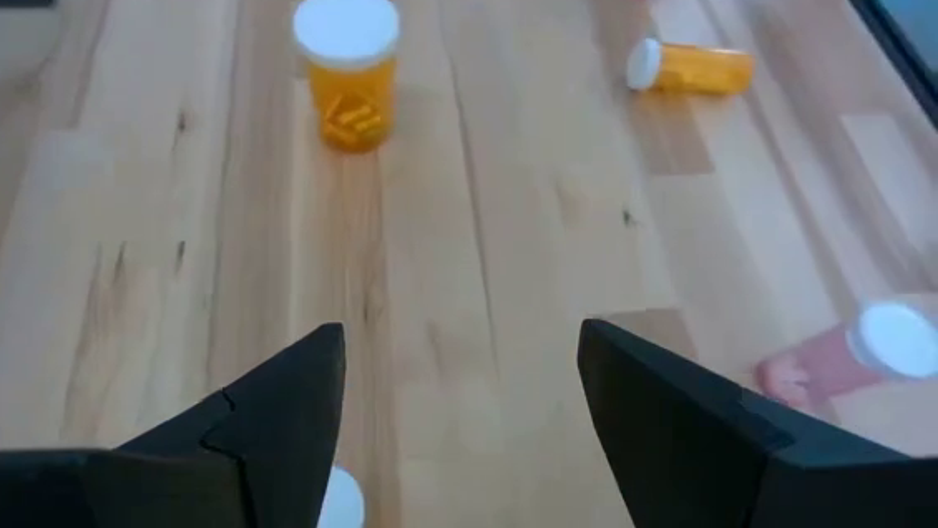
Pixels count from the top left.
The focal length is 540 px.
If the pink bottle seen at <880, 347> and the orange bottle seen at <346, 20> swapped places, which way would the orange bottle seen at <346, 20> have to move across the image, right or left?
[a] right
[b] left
[a] right
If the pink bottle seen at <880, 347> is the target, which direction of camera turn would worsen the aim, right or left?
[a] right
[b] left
[b] left
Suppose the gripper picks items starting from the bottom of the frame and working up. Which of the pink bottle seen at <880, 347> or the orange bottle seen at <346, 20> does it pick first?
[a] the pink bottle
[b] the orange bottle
[a] the pink bottle
